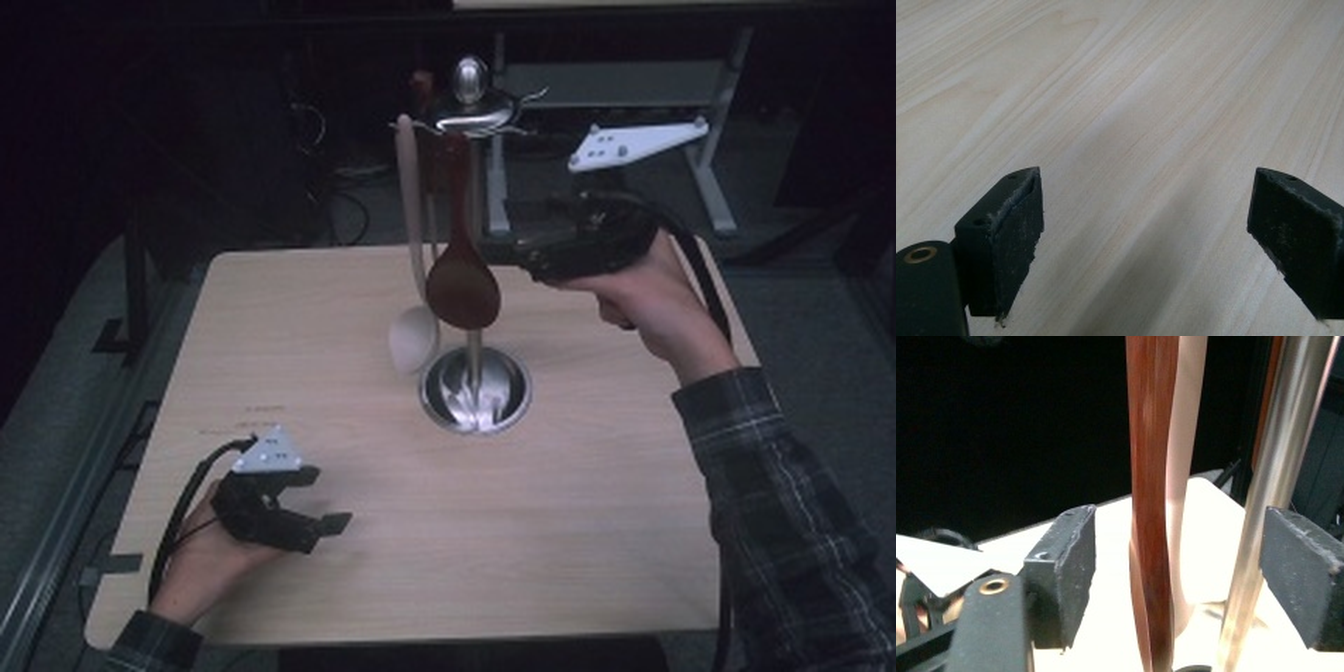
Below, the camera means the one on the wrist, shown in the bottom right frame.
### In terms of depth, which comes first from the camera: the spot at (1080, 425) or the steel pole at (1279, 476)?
steel pole at (1279, 476)

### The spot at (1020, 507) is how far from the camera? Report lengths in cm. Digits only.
131.0

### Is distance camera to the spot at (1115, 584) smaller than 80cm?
yes

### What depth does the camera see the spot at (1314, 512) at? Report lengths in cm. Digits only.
133.4

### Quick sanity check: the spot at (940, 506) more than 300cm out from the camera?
no

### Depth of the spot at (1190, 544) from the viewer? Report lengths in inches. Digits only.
20.9

